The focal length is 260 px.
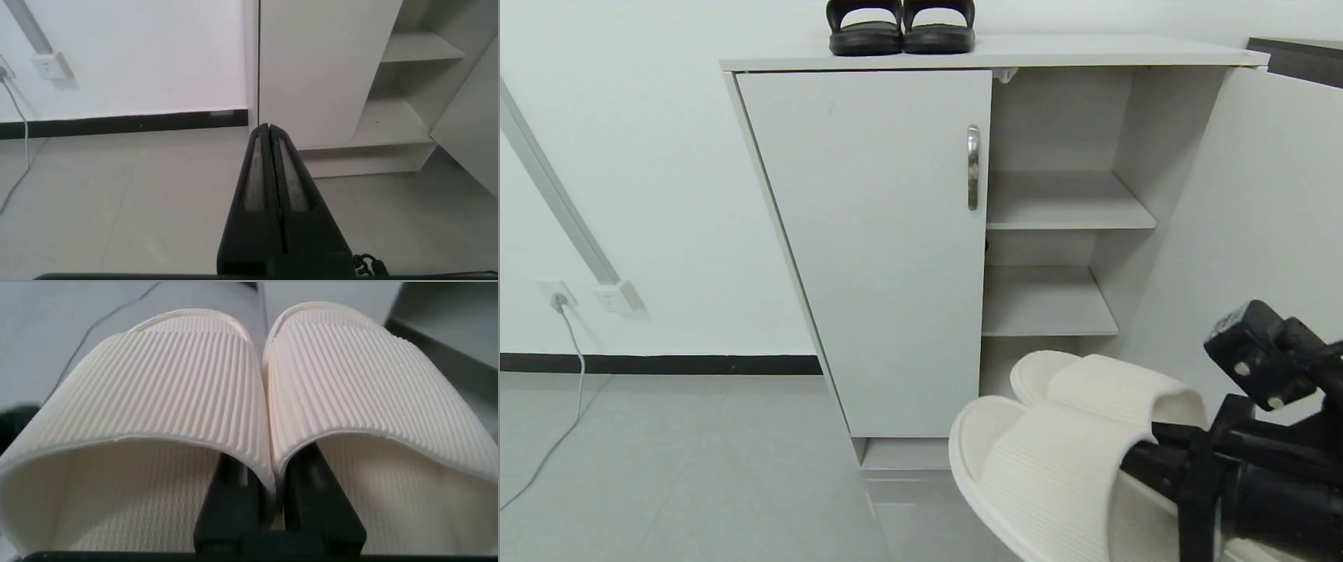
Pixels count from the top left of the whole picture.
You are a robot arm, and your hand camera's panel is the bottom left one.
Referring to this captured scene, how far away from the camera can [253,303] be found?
743mm

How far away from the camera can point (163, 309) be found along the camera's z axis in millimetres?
972

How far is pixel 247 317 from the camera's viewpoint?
0.787 m
